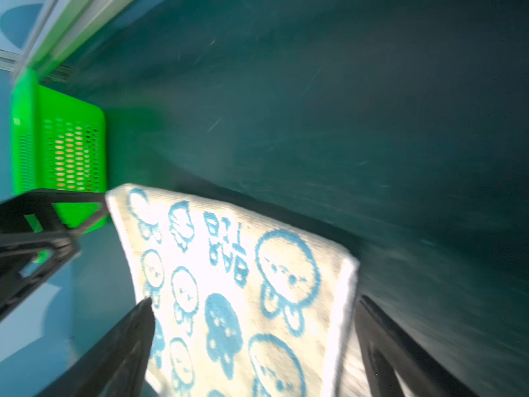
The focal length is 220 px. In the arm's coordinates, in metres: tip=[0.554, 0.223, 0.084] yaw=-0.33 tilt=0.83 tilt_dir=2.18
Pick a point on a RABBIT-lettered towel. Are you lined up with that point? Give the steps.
RABBIT-lettered towel: at (248, 284)
Spot straight below the gripper: (306, 271)
Offset right in the picture ≈ -0.048 m
Offset up in the picture ≈ -0.022 m
Picture right, in the arm's axes = (cos(yaw), sin(yaw)) = (cos(-0.33), sin(-0.33)) = (0.946, -0.324)
Picture up, in the arm's axes = (-sin(yaw), cos(yaw)) = (0.324, 0.946)
Move = offset right · picture right + offset up · picture up = -0.048 · (0.946, -0.324) + (-0.022) · (0.324, 0.946) = (-0.053, -0.005) m
Goal = tip + move = (0.554, 0.223) + (-0.053, -0.005) = (0.501, 0.218) m
Length of the move = √((-0.053)² + (-0.005)²) = 0.053 m
Lined up (within 0.02 m)? 0.053 ≥ 0.02, so no
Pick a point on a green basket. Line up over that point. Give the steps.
Green basket: at (59, 146)
Spot straight below the gripper: (306, 271)
Offset right in the picture ≈ -0.358 m
Offset up in the picture ≈ 0.100 m
Picture right, in the arm's axes = (cos(yaw), sin(yaw)) = (cos(-0.33), sin(-0.33)) = (0.946, -0.324)
Picture up, in the arm's axes = (-sin(yaw), cos(yaw)) = (0.324, 0.946)
Move = offset right · picture right + offset up · picture up = -0.358 · (0.946, -0.324) + 0.100 · (0.324, 0.946) = (-0.306, 0.211) m
Goal = tip + move = (0.554, 0.223) + (-0.306, 0.211) = (0.248, 0.434) m
Length of the move = √((-0.306)² + 0.211²) = 0.372 m
Lined up to begin with (within 0.02 m)? 0.372 ≥ 0.02, so no
